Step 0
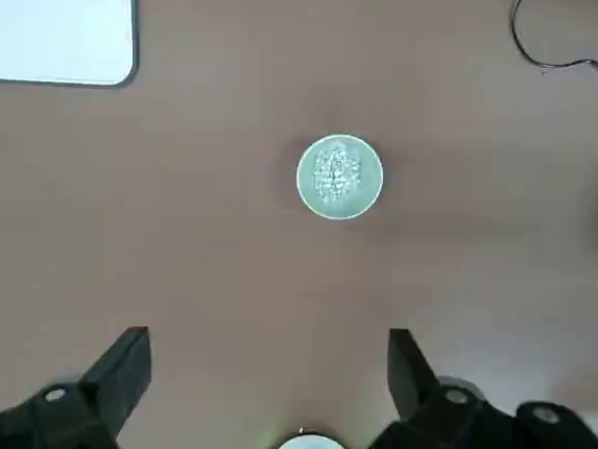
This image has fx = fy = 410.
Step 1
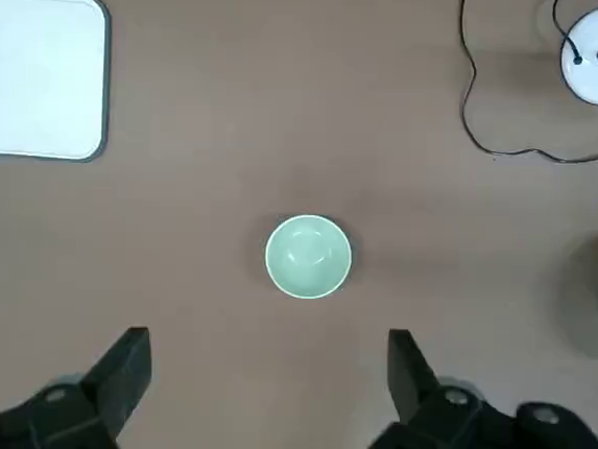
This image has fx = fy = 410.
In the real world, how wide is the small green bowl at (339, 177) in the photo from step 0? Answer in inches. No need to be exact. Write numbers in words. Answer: Five inches
